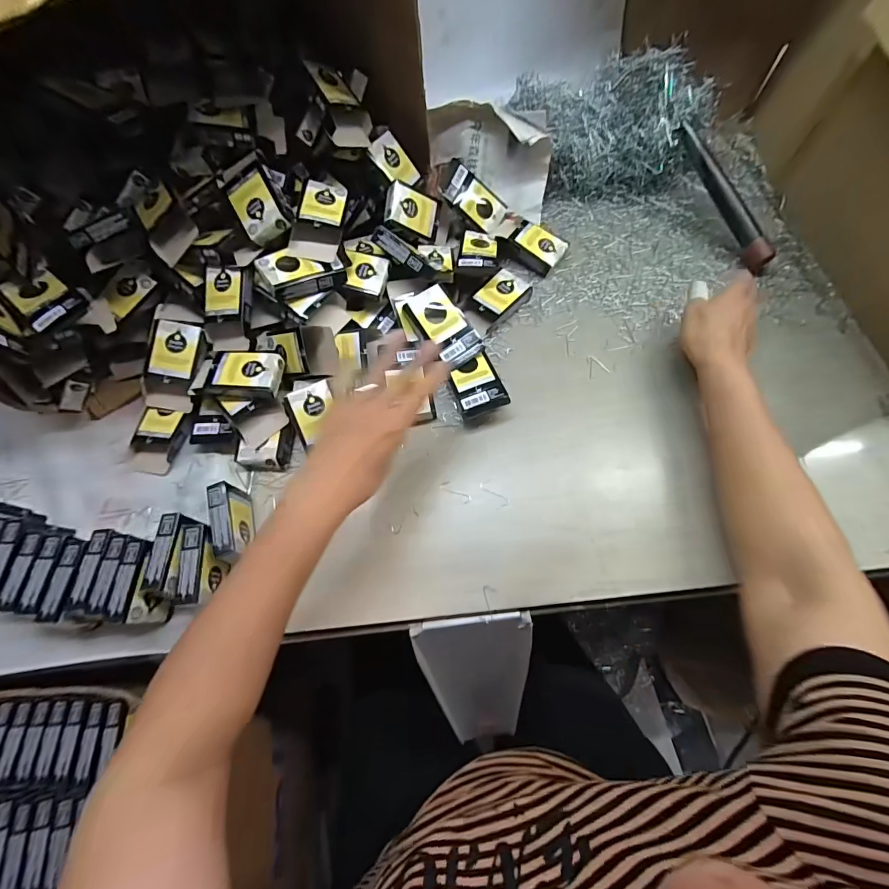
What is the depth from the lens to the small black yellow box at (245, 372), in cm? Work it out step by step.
Edge pixels: (211, 373), (282, 377)
Real span parallel to the image plane: about 8.0 cm
Span in the image = sqrt((282 - 211)^2 + (377 - 373)^2) = 71 px
Focal length: about 400 px
Depth = focal length * real span / span in the image = 400 * 8.0 / 71 = 45.1 cm
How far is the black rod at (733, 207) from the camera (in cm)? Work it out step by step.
Edge pixels: (678, 129), (767, 266)
Real span parallel to the image plane: about 20.9 cm
Span in the image = sqrt((767 - 678)^2 + (266 - 129)^2) = 163 px
Depth = focal length * real span / span in the image = 400 * 20.9 / 163 = 51.3 cm
